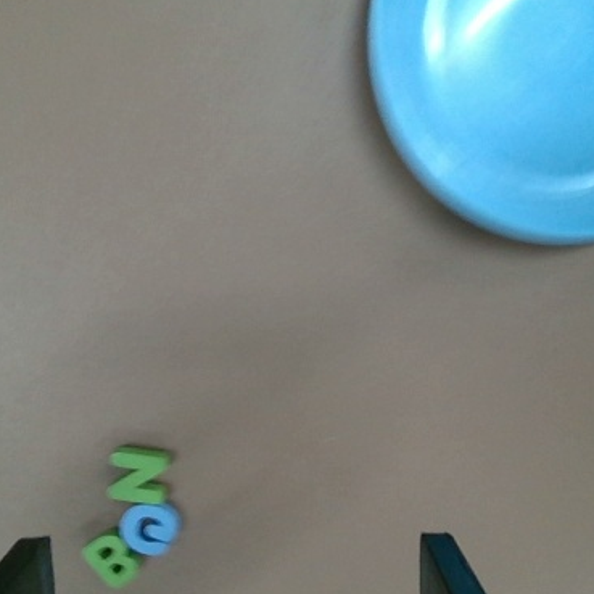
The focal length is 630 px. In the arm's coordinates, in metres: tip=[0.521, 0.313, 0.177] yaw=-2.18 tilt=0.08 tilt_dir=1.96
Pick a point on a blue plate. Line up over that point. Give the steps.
Blue plate: pixel (572, 79)
Where the gripper would land: (268, 366)
Gap right in the image ≈ 0.154 m
Gap up in the image ≈ 0.149 m
Image right, in the arm's axes = (cos(yaw), sin(yaw)) = (cos(-2.18), sin(-2.18)) = (-0.572, -0.820)
Image up, in the arm's axes = (-sin(yaw), cos(yaw)) = (0.820, -0.572)
Move = gap right · image right + gap up · image up = 0.154 · (-0.572, -0.820) + 0.149 · (0.820, -0.572) = (0.034, -0.212) m
Goal = tip + move = (0.521, 0.313) + (0.034, -0.212) = (0.555, 0.101) m
Length of the move = √(0.034² + (-0.212)²) = 0.215 m
Lined up before the move (within 0.02 m)? 0.215 ≥ 0.02, so no
